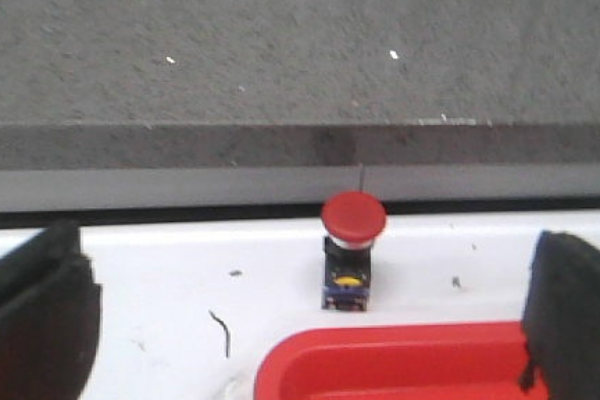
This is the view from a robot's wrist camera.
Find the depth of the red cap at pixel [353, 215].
40.1 cm.
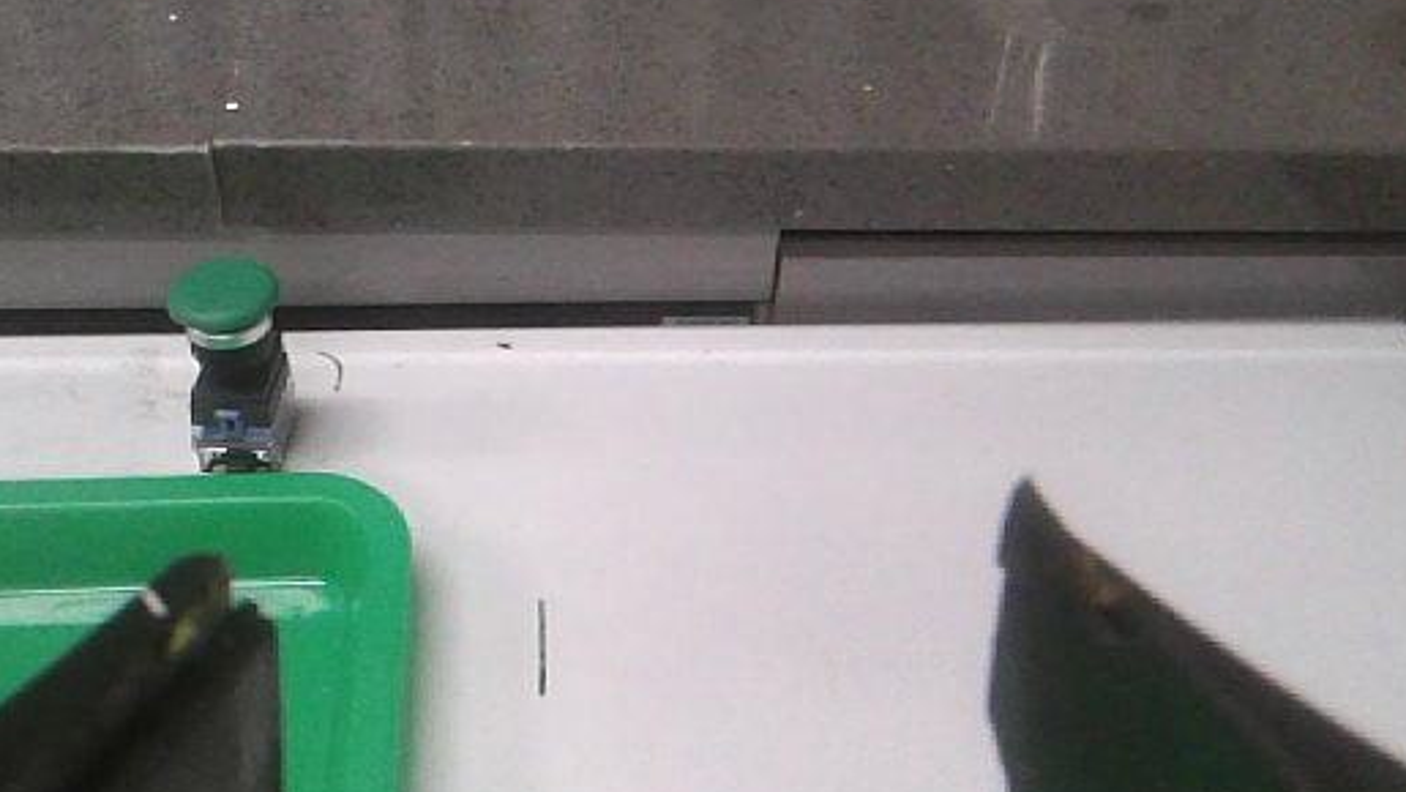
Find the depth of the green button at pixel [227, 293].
47.3 cm.
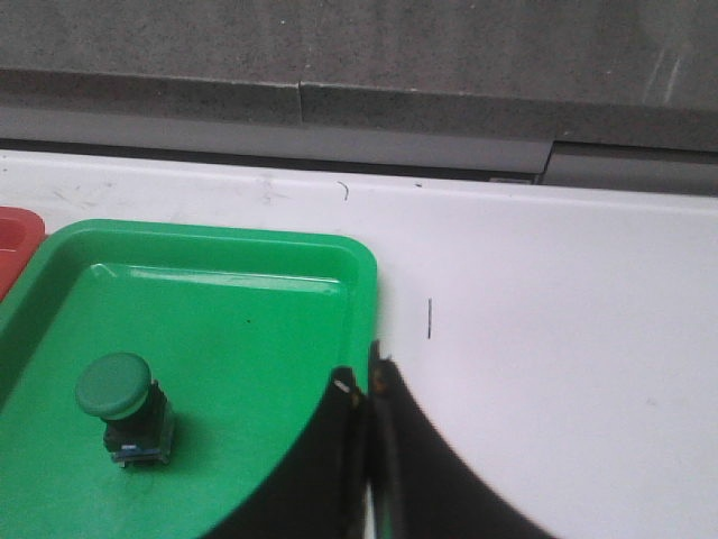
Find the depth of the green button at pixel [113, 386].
28.7 cm.
